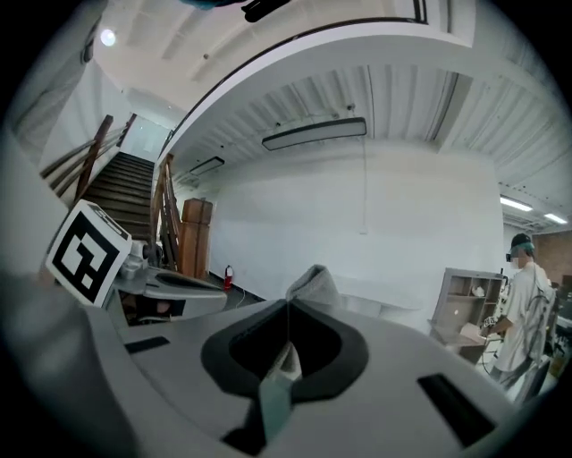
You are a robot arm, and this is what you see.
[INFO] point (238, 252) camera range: 242.7 cm
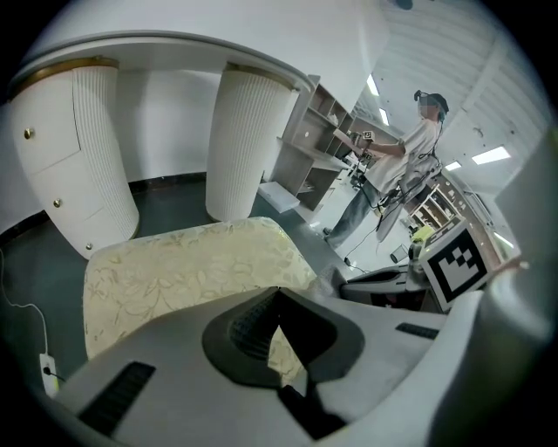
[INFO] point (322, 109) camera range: 103.9 cm
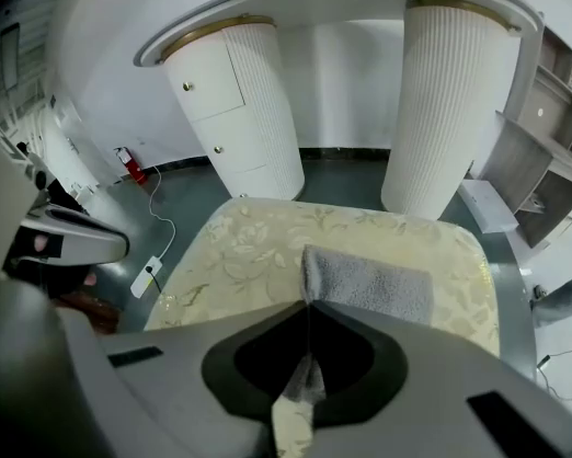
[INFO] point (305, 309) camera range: 10.1 cm
